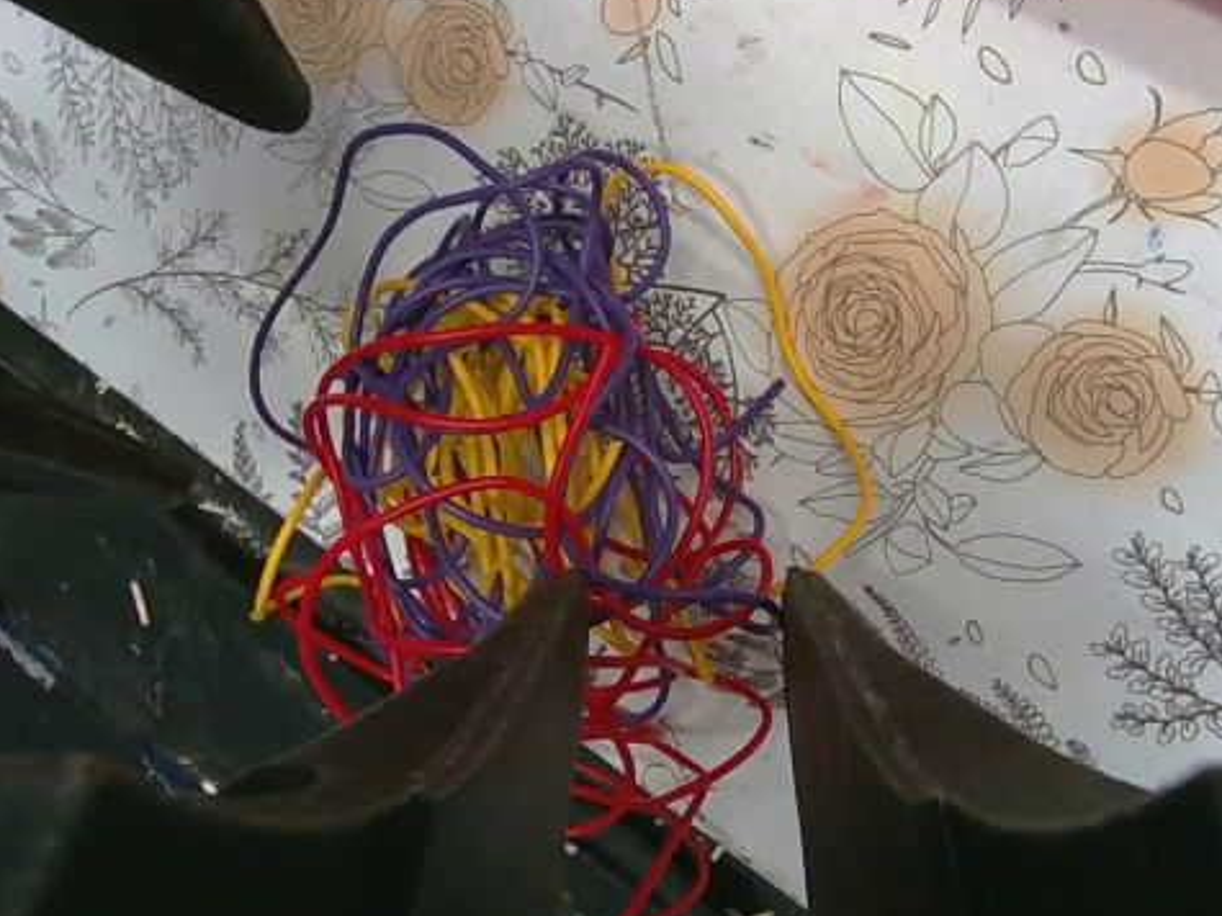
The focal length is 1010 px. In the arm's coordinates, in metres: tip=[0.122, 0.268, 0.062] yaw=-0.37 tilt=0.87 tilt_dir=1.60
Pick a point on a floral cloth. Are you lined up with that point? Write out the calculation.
Floral cloth: pixel (1130, 199)
Going straight down, the gripper lands at: (793, 547)
Error right in the picture: about 0.057 m
Error up in the picture: about 0.062 m
Picture right, in the arm's axes = (cos(yaw), sin(yaw)) = (cos(-0.37), sin(-0.37)) = (0.932, -0.362)
Picture up, in the arm's axes = (-sin(yaw), cos(yaw)) = (0.362, 0.932)
Move = error right * picture right + error up * picture up = 0.057 * (0.932, -0.362) + 0.062 * (0.362, 0.932) = (0.076, 0.037) m
New position = tip + move = (0.122, 0.268) + (0.076, 0.037) = (0.198, 0.305) m
Length of the move = sqrt(0.076^2 + 0.037^2) = 0.085 m
Lined up (within 0.02 m)? 0.085 >= 0.02, so no
